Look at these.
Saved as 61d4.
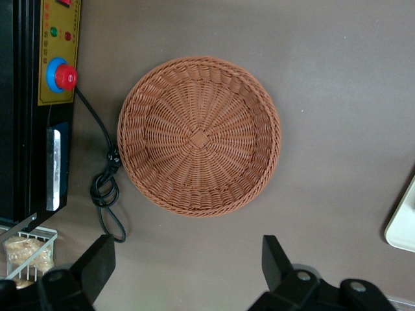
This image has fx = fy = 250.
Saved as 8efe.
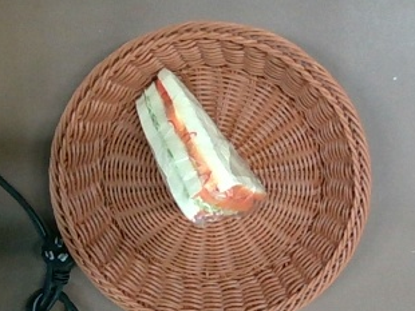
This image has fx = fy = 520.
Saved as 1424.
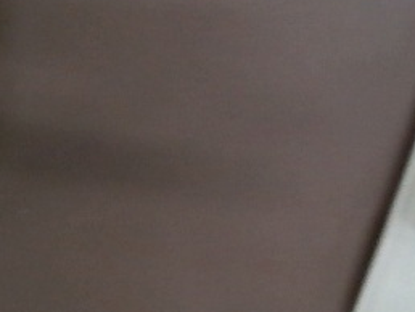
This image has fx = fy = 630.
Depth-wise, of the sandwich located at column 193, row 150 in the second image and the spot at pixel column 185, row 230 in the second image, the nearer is the sandwich located at column 193, row 150 in the second image.
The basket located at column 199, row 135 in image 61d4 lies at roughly 48.5 centimeters from the camera.
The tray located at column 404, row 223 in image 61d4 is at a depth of 51.6 centimeters.
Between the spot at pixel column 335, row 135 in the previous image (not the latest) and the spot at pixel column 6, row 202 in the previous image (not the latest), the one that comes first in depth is the spot at pixel column 335, row 135 in the previous image (not the latest).
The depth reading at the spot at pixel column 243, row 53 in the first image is 45.0 centimeters.
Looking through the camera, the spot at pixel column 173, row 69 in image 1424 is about 34.6 centimeters away.
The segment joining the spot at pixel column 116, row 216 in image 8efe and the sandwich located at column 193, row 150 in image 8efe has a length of 15.1 centimeters.
